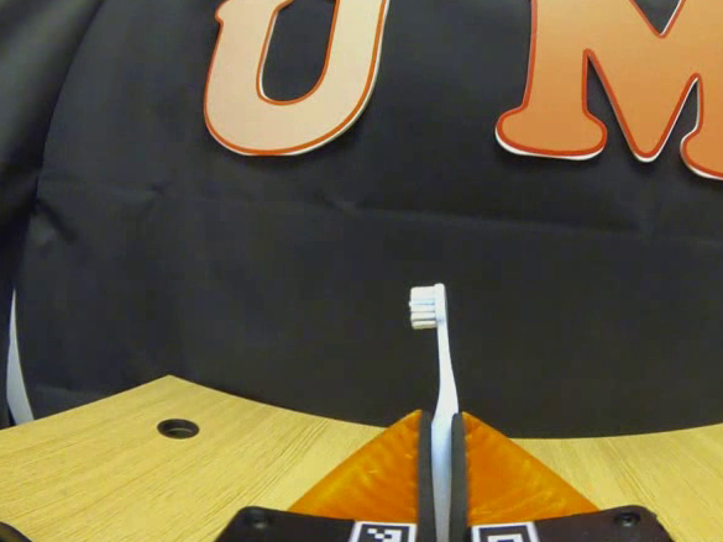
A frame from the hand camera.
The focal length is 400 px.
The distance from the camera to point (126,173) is 55 centimeters.
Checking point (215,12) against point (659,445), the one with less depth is point (659,445).
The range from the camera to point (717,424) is 36 centimeters.
